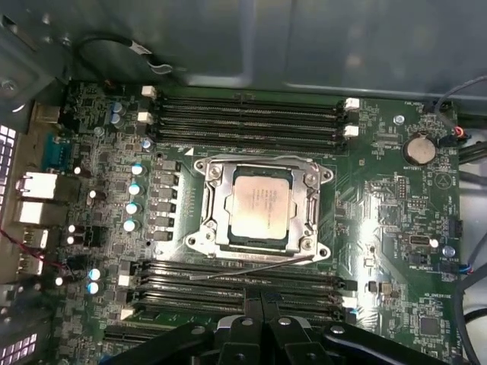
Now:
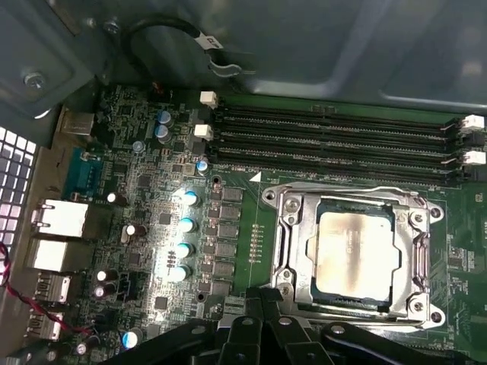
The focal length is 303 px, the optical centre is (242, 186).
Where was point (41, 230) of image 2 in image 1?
[23, 194]
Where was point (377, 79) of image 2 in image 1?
[276, 72]
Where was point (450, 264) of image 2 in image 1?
[337, 213]
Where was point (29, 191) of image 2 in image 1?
[12, 165]
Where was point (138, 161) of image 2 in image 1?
[98, 142]
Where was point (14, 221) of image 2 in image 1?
[3, 187]
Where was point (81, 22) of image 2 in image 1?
[39, 40]
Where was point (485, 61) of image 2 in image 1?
[343, 58]
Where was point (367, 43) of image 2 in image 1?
[255, 47]
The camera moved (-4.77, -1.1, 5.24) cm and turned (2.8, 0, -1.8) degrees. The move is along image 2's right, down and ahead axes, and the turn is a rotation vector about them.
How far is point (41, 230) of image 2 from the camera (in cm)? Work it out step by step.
Same point in image 1: (23, 194)
Lens distortion: small
With the camera's turn undone = (23, 194) rotated by (-2.8, 0, 1.8) degrees = (22, 202)
Parallax in y = 202 - 230 = -28 px
Pixels from centre = 202 - 186 = 16 px
Depth = (focal length · move down - pixels from centre · move ahead) / parallax = (303 · (-1.1) - 16 · 5.24) / (-28) = (-333.3 - 83.84) / (-28) = -417.14 / (-28) = 14.9 cm
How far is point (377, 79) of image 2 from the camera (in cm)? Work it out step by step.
Same point in image 1: (276, 72)
Lens distortion: small
With the camera's turn undone = (276, 72) rotated by (-2.8, 0, 1.8) degrees = (279, 90)
Parallax in x = 279 - 377 = -98 px
Pixels from centre = 279 - 242 = 37 px
Depth = (focal length · move right - pixels from centre · move ahead) / parallax = (303 · (-4.77) - 37 · 5.24) / (-98) = (-1445.31 - 193.88) / (-98) = -1639.19 / (-98) = 16.7 cm
